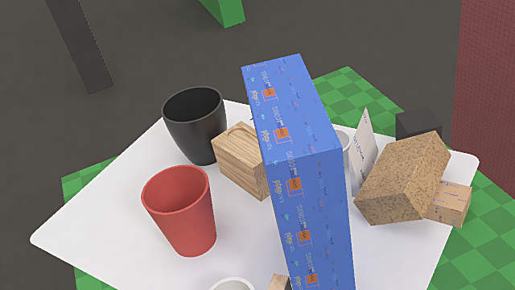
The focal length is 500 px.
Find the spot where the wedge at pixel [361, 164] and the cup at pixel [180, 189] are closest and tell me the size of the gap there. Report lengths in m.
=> 0.171 m
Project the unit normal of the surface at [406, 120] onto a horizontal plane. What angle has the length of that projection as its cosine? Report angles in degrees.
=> 90°
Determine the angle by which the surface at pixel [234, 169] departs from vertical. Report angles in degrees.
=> 0°
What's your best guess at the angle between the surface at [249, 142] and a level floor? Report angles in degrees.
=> 0°
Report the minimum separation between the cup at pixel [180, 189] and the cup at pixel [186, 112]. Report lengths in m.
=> 0.084 m
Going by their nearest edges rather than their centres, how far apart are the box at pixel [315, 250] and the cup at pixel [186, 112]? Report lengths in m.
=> 0.146 m
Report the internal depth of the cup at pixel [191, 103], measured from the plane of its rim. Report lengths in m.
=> 0.091 m
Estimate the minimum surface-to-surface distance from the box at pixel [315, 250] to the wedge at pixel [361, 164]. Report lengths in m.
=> 0.046 m
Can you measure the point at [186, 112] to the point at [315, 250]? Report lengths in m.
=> 0.388 m
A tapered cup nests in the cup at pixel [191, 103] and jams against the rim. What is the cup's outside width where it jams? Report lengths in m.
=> 0.085 m
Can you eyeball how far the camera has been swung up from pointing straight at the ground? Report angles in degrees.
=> 51°
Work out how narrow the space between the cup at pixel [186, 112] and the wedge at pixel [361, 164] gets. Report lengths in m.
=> 0.194 m
